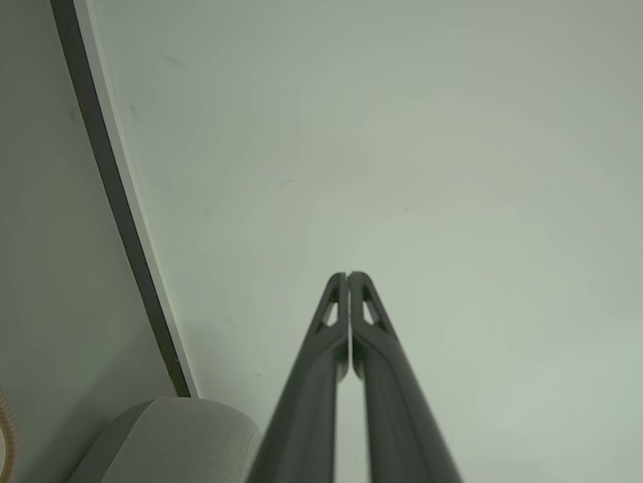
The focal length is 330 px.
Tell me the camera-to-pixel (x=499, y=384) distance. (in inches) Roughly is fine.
33 inches
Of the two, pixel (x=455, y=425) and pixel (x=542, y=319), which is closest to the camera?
Pixel (x=542, y=319)
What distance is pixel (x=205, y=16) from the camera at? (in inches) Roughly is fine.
21 inches
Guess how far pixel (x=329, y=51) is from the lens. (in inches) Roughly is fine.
21 inches
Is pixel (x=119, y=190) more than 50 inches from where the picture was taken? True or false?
False
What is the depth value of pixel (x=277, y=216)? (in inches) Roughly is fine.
27 inches
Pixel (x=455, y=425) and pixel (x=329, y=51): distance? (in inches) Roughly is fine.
40 inches
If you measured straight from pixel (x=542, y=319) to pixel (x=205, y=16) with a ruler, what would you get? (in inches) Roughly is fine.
36 inches
